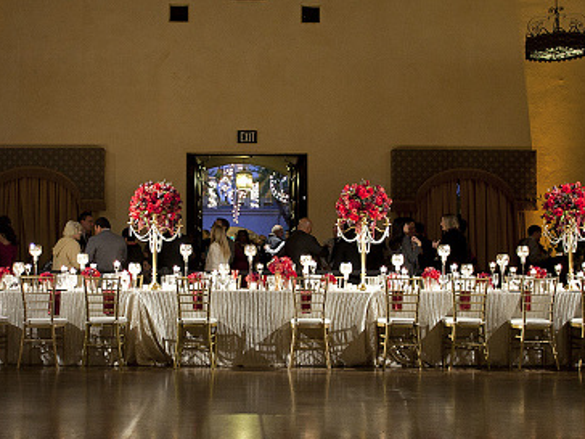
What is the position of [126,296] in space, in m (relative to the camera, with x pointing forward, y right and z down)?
(9.54, -1.78, 0.82)

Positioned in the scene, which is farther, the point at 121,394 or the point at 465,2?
the point at 465,2

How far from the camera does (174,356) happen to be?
9.50m

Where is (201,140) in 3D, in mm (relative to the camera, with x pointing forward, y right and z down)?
(14304, -1448, -1251)

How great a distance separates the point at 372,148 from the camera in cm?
1455

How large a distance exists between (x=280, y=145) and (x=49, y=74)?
3.86 m

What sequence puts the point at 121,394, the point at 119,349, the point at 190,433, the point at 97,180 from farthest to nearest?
the point at 97,180 → the point at 119,349 → the point at 121,394 → the point at 190,433

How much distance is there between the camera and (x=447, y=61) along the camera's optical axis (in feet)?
48.2

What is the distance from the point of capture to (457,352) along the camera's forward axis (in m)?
9.97

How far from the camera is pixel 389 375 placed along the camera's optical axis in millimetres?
8890

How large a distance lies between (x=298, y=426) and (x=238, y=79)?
9336 mm

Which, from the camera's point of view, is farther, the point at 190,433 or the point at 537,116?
the point at 537,116

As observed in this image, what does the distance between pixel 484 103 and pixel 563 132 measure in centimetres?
135

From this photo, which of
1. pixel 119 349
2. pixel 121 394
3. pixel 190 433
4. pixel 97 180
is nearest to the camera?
pixel 190 433

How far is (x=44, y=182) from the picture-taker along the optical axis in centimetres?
1406

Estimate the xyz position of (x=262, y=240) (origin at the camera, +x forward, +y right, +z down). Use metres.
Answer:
(14.41, -0.48, 0.33)

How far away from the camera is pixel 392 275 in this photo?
9.77 metres

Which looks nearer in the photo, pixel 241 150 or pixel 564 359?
pixel 564 359

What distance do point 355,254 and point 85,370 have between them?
13.1 ft

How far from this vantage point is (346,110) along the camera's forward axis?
14536 millimetres

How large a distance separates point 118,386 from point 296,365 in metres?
2.41

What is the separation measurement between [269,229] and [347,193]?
558 centimetres

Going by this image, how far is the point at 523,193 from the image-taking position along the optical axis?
573 inches
